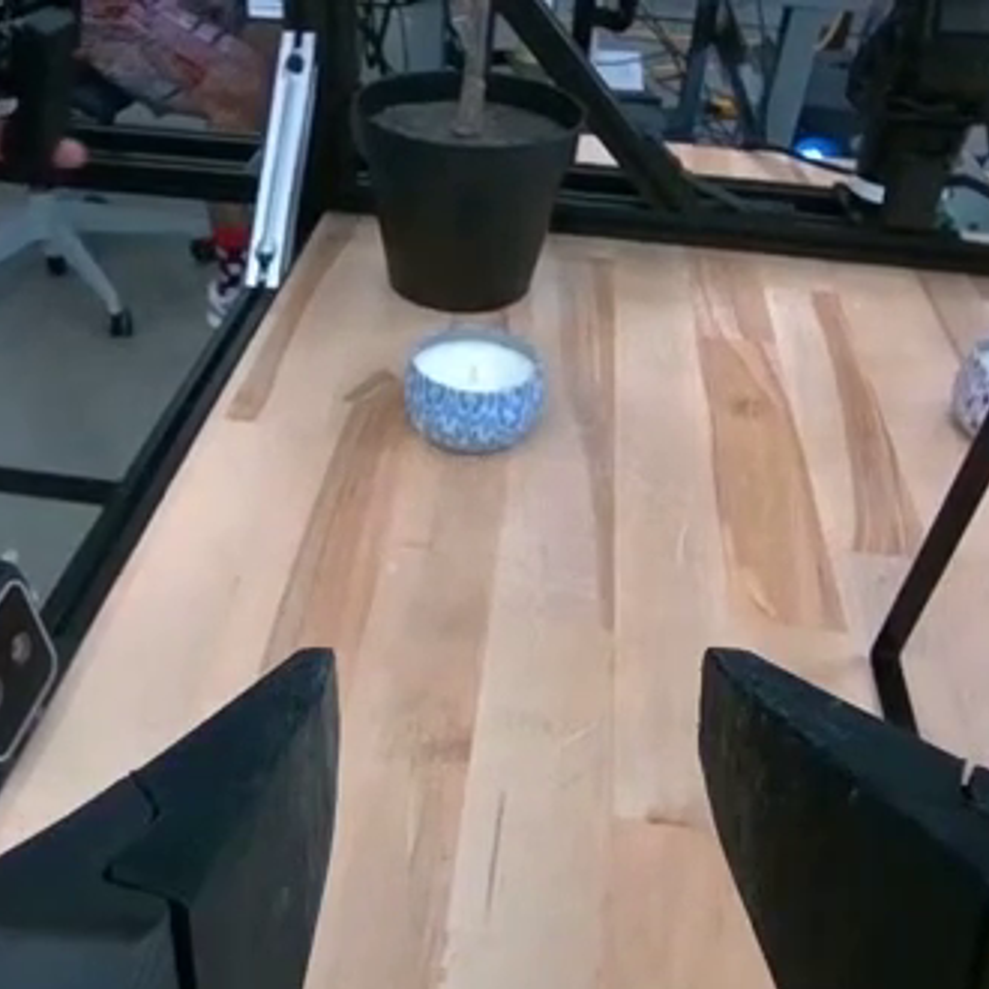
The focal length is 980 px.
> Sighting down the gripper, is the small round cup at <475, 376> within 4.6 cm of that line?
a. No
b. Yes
b.
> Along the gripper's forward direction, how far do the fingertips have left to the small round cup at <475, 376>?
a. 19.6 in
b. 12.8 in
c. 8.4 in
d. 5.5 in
b.
